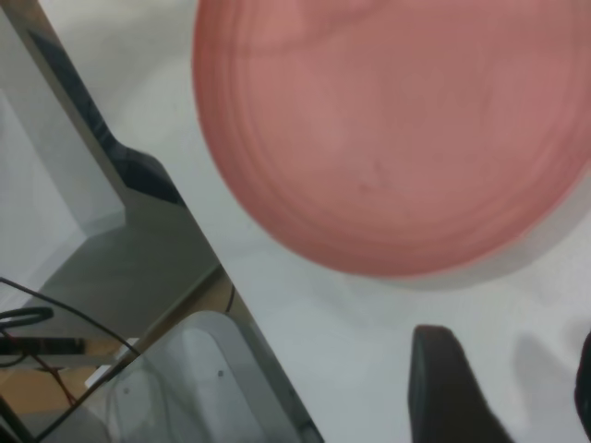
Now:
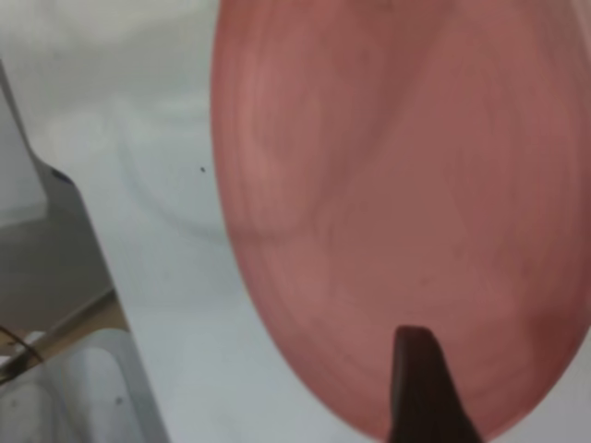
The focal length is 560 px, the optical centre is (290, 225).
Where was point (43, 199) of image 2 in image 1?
[122, 209]
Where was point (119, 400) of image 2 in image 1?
[220, 372]
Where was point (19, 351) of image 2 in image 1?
[121, 356]
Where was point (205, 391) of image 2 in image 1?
[301, 315]
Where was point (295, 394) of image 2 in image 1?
[384, 303]
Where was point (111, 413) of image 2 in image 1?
[215, 386]
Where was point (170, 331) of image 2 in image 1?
[261, 270]
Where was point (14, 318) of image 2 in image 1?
[111, 326]
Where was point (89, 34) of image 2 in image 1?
[146, 27]
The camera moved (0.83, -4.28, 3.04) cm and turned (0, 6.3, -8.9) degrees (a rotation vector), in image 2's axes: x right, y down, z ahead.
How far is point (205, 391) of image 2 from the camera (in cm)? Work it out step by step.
Match in image 1: (301, 315)
Lens distortion: small
With the camera's turn undone = (301, 315) rotated by (0, -6.3, 8.9) degrees = (225, 311)
Shift in y = 311 − 391 = -80 px
Pixels from centre = 311 − 225 = 86 px
Depth = (focal length × move down − pixels from centre × move ahead) / shift = (560 × (-4.28) − 86 × 3.04) / (-80) = (-2396.8 − 261.44) / (-80) = -2658.24 / (-80) = 33.2 cm
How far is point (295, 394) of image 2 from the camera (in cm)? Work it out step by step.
Match in image 1: (384, 303)
Lens distortion: small
With the camera's turn undone = (384, 303) rotated by (0, -6.3, 8.9) degrees = (309, 311)
Shift in y = 311 − 394 = -83 px
Pixels from centre = 311 − 225 = 86 px
Depth = (focal length × move down − pixels from centre × move ahead) / shift = (560 × (-4.28) − 86 × 3.04) / (-83) = (-2396.8 − 261.44) / (-83) = -2658.24 / (-83) = 32.0 cm
